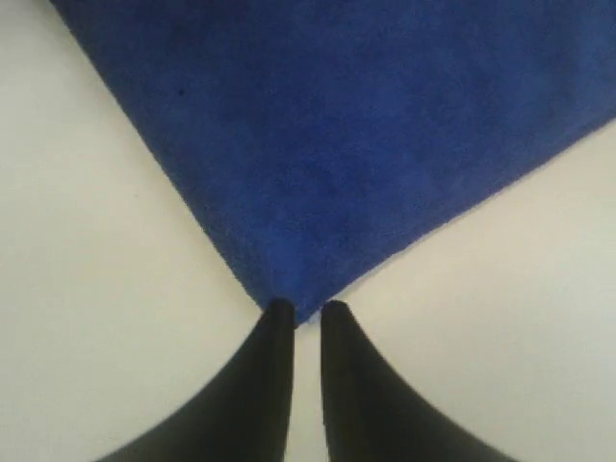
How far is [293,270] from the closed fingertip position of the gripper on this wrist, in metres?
0.056

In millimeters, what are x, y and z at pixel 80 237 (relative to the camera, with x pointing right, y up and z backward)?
(-84, -10, -176)

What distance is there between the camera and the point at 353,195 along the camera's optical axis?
0.180 meters

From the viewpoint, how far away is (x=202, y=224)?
180 millimetres

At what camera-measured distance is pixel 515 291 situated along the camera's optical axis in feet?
0.655

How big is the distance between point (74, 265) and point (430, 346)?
142 mm

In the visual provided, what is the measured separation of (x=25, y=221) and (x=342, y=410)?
0.472 ft

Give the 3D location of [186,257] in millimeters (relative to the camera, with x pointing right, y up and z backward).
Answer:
(-46, -18, -182)

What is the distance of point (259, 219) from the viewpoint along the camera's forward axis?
6.88 inches

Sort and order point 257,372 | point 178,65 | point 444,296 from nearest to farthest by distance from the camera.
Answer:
point 257,372 < point 178,65 < point 444,296

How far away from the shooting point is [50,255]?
6.89 inches

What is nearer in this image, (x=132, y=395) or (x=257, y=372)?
(x=257, y=372)

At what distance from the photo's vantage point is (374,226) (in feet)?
0.596

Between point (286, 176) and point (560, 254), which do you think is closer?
point (286, 176)

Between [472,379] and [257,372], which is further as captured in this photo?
[472,379]

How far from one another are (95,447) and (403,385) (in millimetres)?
148

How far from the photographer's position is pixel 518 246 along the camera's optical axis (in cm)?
20.0

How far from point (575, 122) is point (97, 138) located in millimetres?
187

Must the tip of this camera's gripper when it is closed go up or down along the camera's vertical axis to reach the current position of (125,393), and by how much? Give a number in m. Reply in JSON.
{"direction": "down", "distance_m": 0.036}

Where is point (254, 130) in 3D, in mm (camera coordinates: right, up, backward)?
(-19, 30, -175)

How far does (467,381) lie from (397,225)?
73 millimetres

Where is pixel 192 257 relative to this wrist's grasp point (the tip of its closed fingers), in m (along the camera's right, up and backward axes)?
(-0.043, 0.014, -0.062)

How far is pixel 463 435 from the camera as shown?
0.215 feet

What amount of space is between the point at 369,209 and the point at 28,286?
5.05 inches

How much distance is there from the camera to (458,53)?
7.25 inches

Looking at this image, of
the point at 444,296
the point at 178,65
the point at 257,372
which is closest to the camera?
the point at 257,372

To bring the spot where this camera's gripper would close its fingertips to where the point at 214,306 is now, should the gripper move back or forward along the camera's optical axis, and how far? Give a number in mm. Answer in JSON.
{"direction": "forward", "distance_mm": 63}
